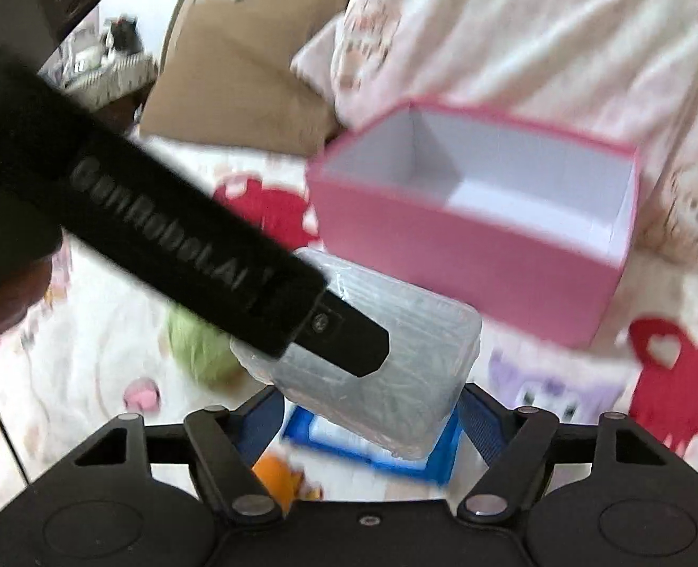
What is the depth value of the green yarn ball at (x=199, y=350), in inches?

11.0 inches

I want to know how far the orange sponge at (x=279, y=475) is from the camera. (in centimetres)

23.5 centimetres

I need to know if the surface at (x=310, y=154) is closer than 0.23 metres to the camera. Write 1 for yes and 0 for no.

0

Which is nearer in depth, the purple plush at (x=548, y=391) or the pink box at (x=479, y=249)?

the purple plush

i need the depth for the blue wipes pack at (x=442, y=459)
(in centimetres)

22.9 centimetres

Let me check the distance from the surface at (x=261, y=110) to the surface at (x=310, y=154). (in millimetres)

133 millimetres

